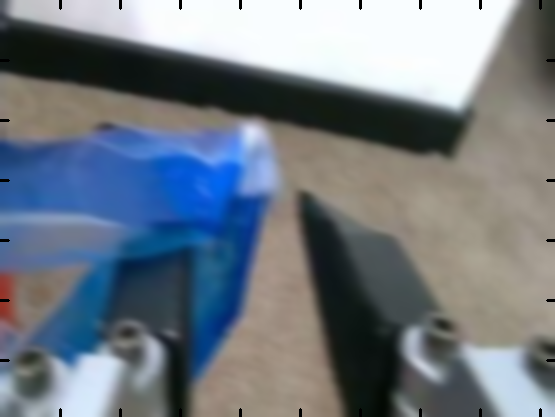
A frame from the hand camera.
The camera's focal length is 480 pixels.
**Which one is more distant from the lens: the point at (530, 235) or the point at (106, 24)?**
the point at (530, 235)

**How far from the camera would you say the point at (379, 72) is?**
0.560 m

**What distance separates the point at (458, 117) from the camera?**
0.600 m

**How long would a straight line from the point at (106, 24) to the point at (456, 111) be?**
0.402 m

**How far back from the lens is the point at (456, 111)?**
0.598 m

